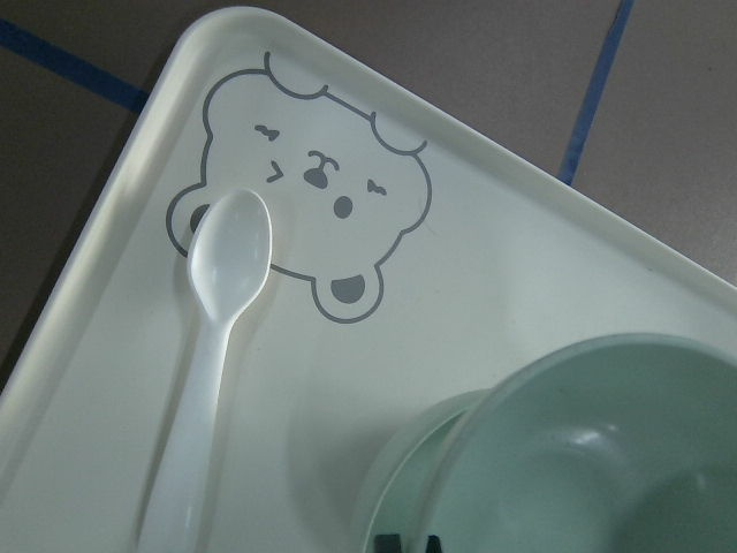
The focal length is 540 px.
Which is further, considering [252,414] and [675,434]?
[252,414]

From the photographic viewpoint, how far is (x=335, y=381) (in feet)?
0.806

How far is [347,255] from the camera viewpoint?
24.9 centimetres

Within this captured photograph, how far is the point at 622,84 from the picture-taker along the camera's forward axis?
0.307 m

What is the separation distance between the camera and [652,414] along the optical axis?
0.202 m

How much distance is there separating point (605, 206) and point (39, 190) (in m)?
0.277

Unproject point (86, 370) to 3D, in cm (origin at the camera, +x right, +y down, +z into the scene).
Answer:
(-11.1, 3.6, 21.1)

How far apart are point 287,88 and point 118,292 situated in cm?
11.4

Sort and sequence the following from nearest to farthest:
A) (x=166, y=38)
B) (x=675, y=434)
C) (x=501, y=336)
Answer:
(x=675, y=434) → (x=166, y=38) → (x=501, y=336)

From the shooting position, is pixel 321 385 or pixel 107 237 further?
pixel 321 385

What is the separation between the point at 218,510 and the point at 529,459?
13.0 cm

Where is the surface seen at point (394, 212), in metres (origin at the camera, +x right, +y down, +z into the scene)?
(0.012, -0.032, 0.258)

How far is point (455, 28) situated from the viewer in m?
0.271

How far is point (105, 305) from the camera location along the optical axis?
8.43 inches

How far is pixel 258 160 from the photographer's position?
0.774 feet

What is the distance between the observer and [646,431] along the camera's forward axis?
0.671ft

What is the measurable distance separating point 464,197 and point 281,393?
0.131 metres

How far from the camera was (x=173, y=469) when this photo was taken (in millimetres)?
217

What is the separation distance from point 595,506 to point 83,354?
21.0 centimetres

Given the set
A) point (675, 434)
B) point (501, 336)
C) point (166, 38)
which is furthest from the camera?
point (501, 336)

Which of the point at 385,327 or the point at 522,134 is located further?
the point at 522,134

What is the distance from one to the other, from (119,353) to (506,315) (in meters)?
0.183

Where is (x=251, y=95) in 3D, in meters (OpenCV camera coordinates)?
(-0.052, -0.081, 0.235)
